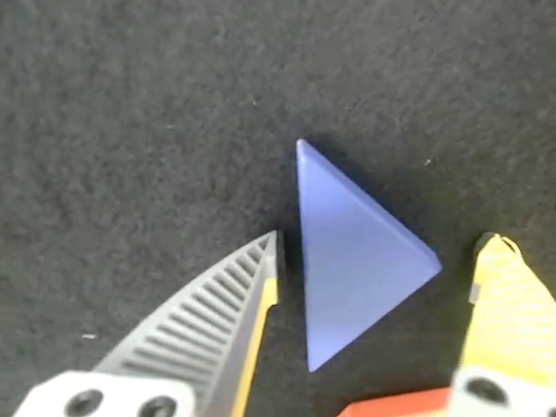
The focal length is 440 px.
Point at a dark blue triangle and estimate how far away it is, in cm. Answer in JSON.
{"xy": [347, 256], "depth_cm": 11.1}
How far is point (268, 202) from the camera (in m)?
0.109
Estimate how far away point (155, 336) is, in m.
0.087
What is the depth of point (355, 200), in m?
0.104
